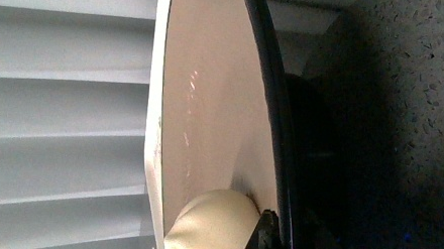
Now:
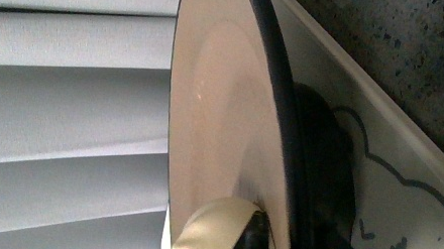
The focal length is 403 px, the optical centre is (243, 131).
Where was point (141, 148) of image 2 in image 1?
[127, 77]
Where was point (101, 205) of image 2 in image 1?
[99, 123]
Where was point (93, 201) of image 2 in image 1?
[94, 119]
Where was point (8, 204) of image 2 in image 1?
[36, 115]
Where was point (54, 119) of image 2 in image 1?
[69, 50]
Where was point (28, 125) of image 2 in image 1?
[52, 52]
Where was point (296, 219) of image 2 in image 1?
on the gripper
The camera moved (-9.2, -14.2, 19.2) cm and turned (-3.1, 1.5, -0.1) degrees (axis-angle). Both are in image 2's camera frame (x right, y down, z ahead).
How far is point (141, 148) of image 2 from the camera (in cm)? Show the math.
Match in image 1: (127, 77)
Lens distortion: small
Corrected for the turn = (127, 77) rotated by (3.1, -1.5, 0.1) degrees = (115, 54)
Shift in y = 54 - 148 = -94 px
Pixels from centre = 54 - 131 = -77 px
Depth = (focal length * move down - pixels from centre * move ahead) / shift = (403 * (-14.2) - (-77) * 19.2) / (-94) = (-5722.6 - (-1478.4)) / (-94) = -4244.2 / (-94) = 45.2 cm
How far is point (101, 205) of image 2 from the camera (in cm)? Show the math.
Match in image 1: (99, 123)
Lens distortion: small
Corrected for the turn = (99, 123) rotated by (3.1, -1.5, 0.1) degrees = (87, 101)
Shift in y = 101 - 205 = -104 px
Pixels from centre = 101 - 131 = -30 px
Depth = (focal length * move down - pixels from centre * move ahead) / shift = (403 * (-14.2) - (-30) * 19.2) / (-104) = (-5722.6 - (-576)) / (-104) = -5146.6 / (-104) = 49.5 cm
